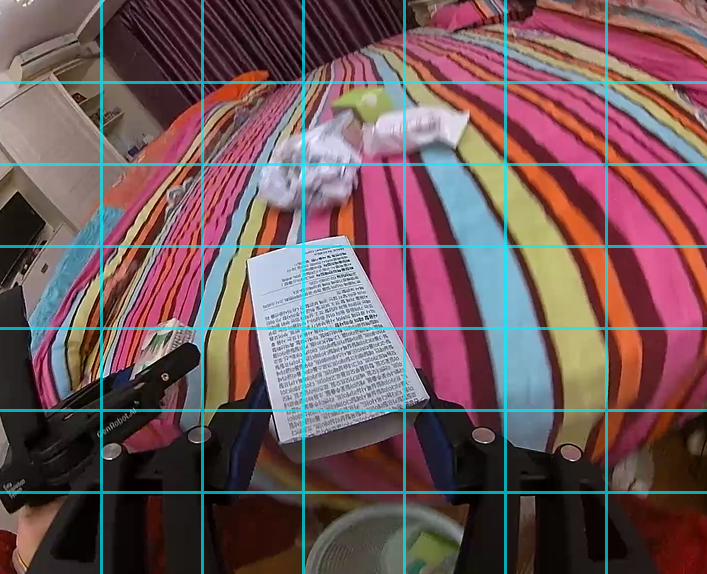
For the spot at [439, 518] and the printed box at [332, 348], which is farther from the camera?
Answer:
The spot at [439, 518].
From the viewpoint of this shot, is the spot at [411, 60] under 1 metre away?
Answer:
Yes.
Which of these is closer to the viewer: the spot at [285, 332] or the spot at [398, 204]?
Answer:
The spot at [285, 332].
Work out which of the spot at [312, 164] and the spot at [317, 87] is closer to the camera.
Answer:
The spot at [312, 164].
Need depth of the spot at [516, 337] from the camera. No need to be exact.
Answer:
0.16 metres.
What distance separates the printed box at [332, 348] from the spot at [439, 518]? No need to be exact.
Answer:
0.35 metres.
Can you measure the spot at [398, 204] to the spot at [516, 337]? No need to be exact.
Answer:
0.16 metres.
